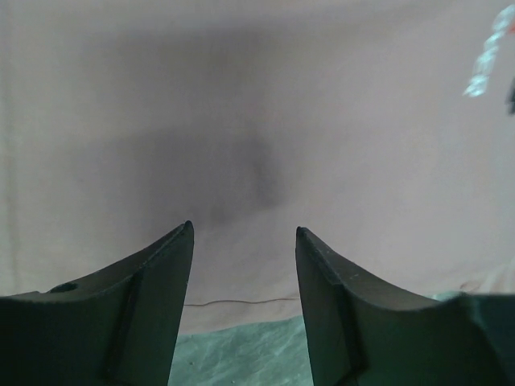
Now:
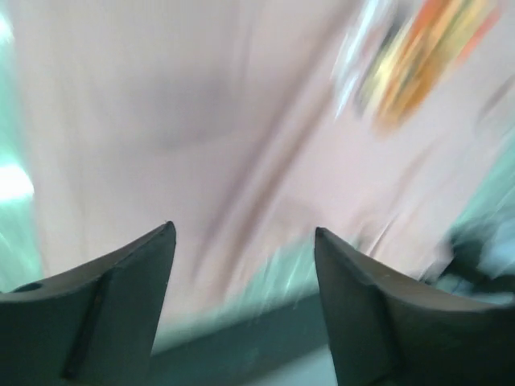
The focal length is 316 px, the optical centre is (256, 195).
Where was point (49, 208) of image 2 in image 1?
hidden
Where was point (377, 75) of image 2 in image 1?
out of view
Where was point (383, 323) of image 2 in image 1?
on the gripper
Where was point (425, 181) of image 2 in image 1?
out of view
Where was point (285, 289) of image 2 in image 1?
hidden
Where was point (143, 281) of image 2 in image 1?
on the gripper
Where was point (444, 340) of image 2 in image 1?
on the gripper
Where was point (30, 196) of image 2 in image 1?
hidden
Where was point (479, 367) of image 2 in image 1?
on the gripper
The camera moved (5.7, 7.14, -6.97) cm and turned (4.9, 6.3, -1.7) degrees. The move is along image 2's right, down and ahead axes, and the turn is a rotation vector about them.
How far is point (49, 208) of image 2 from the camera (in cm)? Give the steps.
In image 1: hidden, so can't triangulate
Depth by eye ≈ 23.2 cm
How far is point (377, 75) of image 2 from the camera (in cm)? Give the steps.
In image 1: out of view, so can't triangulate
Depth by eye ≈ 33.5 cm
